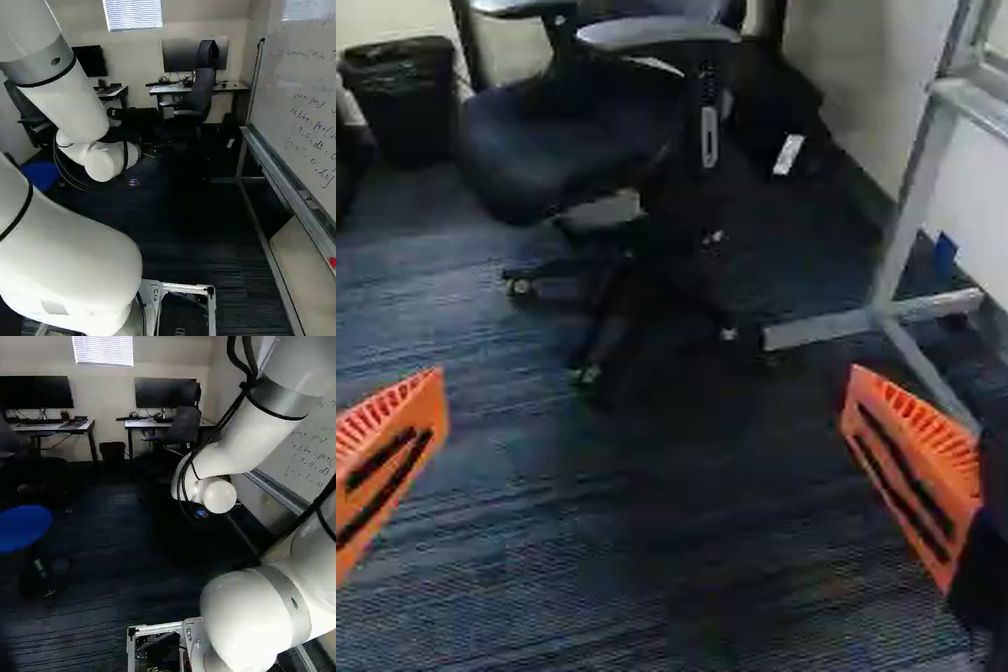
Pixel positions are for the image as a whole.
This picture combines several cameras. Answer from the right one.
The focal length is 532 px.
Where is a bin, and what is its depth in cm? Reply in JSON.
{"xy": [401, 99], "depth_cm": 181.0}
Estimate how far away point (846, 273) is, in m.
1.48
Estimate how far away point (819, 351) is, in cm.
125.8
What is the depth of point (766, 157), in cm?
187.1
